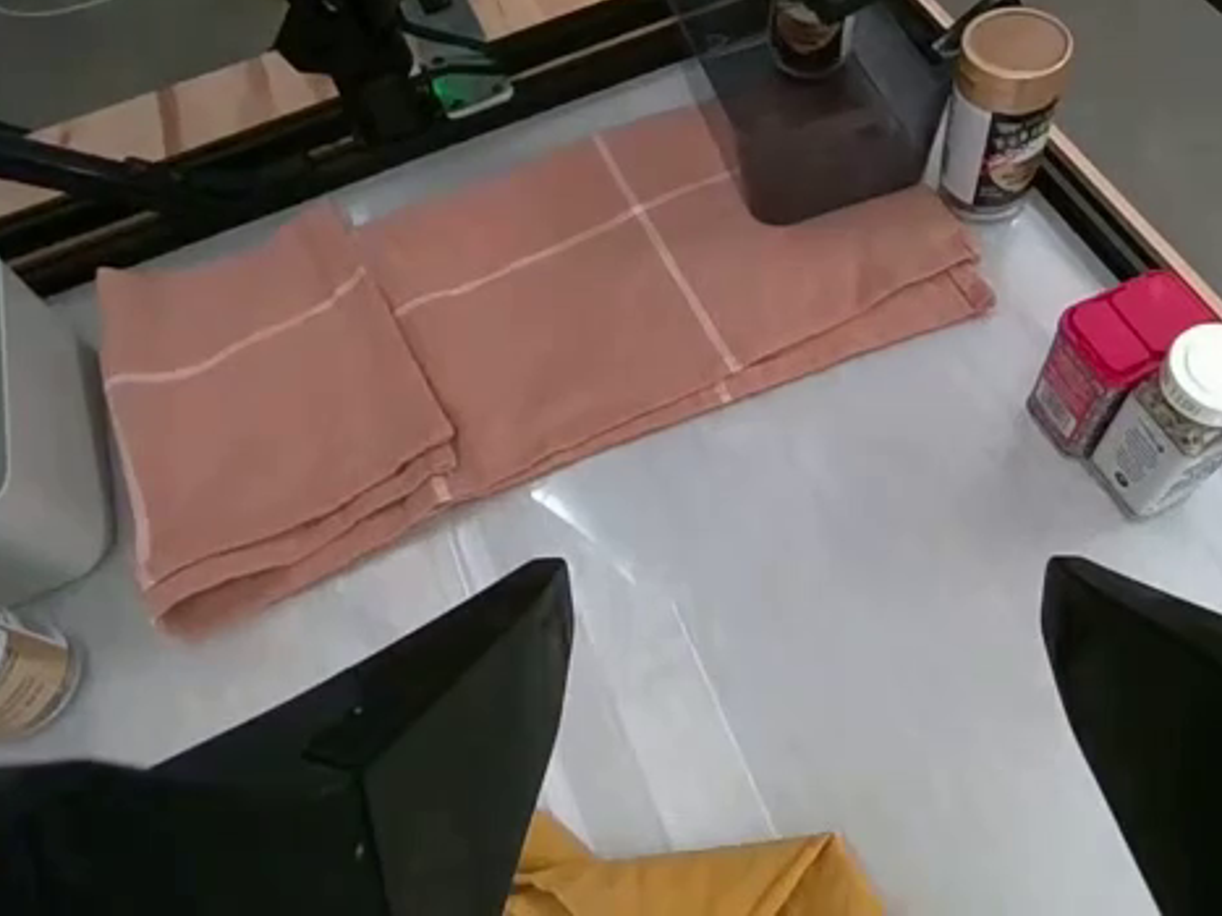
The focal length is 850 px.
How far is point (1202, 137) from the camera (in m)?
1.77
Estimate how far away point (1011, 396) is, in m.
0.48
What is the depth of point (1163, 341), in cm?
39.5
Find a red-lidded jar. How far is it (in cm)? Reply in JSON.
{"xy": [1118, 328], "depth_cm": 40.1}
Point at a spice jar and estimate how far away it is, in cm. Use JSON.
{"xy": [1186, 417], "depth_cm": 36.4}
